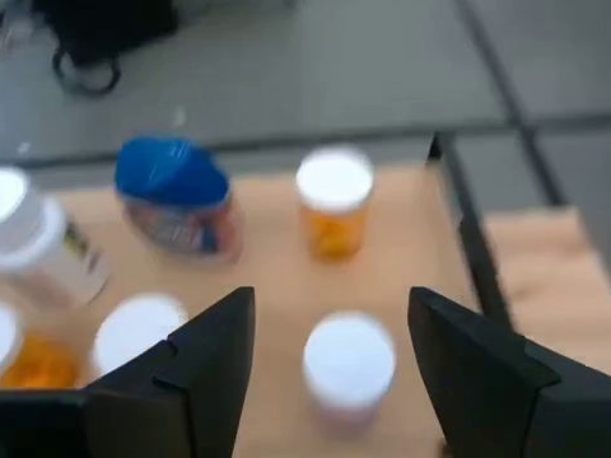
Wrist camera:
Q: Does the blue-capped jar measure under 150 millimetres across? Format: JSON
A: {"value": true}
Q: Should the blue-capped jar be slid right or left to be centred horizontally, assuming the camera doesn't move? Format: JSON
A: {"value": "right"}
